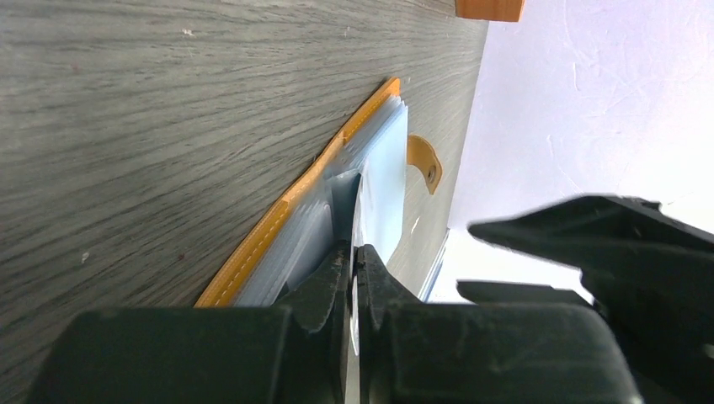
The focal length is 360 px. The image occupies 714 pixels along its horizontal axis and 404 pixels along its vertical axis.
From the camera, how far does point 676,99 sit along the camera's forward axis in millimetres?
475

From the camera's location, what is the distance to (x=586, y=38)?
1.593ft

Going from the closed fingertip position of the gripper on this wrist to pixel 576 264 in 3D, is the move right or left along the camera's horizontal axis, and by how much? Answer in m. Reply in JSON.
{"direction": "right", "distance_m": 0.109}

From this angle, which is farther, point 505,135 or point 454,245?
point 454,245

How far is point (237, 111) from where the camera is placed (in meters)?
0.09

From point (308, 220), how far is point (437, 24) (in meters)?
0.19

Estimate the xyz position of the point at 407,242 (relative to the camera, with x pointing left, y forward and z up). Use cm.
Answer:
(-4.7, 33.7, -3.5)

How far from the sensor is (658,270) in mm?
150

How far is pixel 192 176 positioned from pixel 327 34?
0.07 m

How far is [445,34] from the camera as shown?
0.28 meters

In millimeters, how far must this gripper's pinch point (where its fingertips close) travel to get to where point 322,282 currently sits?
53

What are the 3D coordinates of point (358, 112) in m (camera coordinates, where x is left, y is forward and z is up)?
(-0.001, 0.155, 0.039)

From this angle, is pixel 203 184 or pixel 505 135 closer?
pixel 203 184

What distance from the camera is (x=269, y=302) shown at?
0.10 metres

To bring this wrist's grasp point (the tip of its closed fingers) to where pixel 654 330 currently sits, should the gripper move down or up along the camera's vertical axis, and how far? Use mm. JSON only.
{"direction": "down", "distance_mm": 43}

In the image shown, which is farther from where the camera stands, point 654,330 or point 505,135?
point 505,135

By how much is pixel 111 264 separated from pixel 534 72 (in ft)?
1.92

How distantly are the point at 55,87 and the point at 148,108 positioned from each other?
1.5 centimetres

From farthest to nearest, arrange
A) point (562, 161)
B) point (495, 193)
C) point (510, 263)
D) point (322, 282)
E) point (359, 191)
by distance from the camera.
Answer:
point (510, 263)
point (495, 193)
point (562, 161)
point (359, 191)
point (322, 282)

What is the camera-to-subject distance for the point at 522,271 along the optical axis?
0.66 metres

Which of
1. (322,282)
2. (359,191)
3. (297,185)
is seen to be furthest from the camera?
(359,191)

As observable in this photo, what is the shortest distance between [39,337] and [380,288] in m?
0.07

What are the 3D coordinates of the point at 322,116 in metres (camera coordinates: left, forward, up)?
(0.012, 0.129, 0.031)

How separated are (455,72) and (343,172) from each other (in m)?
0.26

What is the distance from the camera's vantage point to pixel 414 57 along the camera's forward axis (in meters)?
0.22

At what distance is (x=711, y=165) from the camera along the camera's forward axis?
48.8cm

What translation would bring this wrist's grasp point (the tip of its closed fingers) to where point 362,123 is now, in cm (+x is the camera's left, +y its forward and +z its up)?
(-0.5, 0.7, 5.3)
